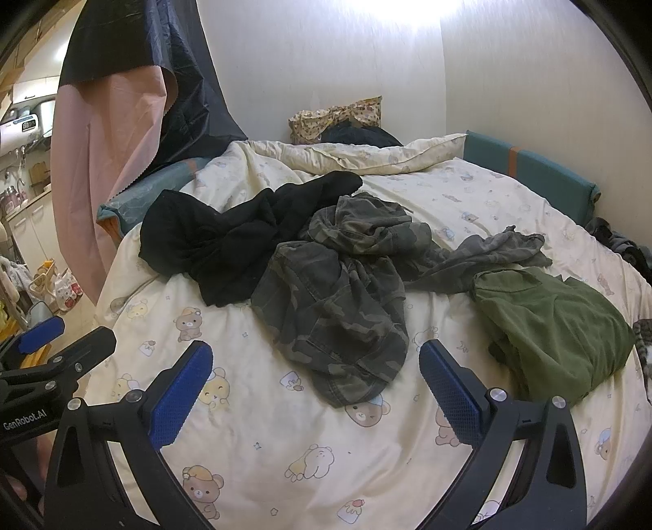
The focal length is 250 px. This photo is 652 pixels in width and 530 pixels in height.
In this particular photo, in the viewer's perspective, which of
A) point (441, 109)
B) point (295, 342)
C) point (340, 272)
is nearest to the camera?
point (295, 342)

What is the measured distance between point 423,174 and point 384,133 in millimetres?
553

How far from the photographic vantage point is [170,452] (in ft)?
0.696

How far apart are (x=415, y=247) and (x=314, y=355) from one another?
0.862ft

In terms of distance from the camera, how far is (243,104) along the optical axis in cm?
123.5

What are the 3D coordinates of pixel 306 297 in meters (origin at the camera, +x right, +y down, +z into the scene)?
(-0.013, 0.039, 0.369)

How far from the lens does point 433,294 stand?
0.385 metres

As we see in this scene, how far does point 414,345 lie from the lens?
12.68 inches

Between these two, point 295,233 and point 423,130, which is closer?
point 295,233

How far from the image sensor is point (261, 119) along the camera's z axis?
130.2cm

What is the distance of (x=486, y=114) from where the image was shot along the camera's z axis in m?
0.972

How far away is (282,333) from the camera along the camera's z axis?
34.6 centimetres

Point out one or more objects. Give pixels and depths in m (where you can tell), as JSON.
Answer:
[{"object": "folded green garment", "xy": [553, 325]}, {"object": "camouflage pants", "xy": [338, 301], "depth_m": 0.347}, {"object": "black garment", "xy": [219, 240]}, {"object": "bed", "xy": [285, 461], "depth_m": 0.216}]

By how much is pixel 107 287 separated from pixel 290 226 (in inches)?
16.66

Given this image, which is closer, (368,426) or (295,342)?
(368,426)

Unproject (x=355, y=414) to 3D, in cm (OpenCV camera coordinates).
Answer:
(4.8, 16.8, 25.8)

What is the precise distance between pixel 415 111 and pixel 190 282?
1.675 metres

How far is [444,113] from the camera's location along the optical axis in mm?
1343
